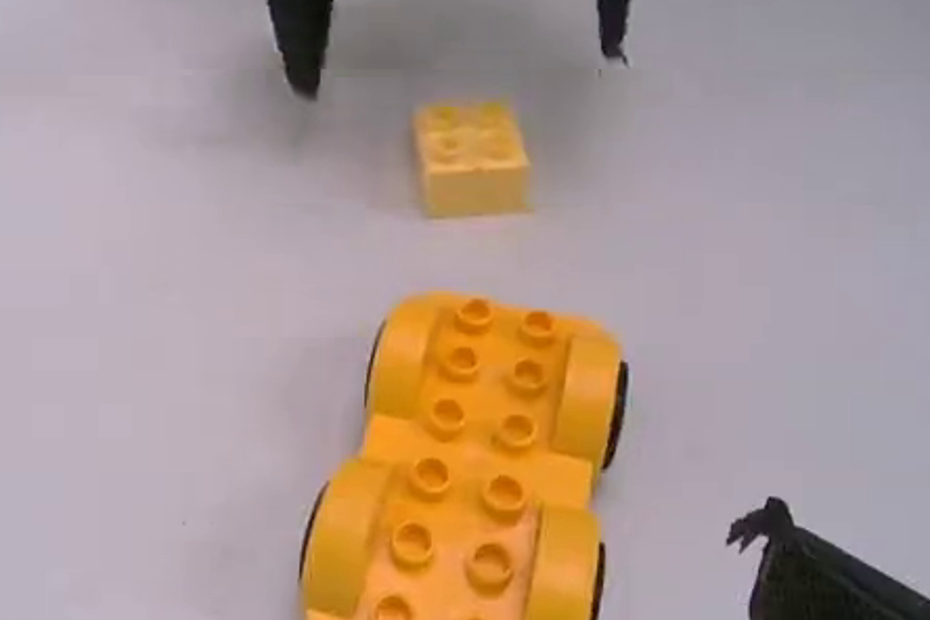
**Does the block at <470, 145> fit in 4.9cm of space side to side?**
Yes.

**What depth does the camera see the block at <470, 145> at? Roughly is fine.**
10in.

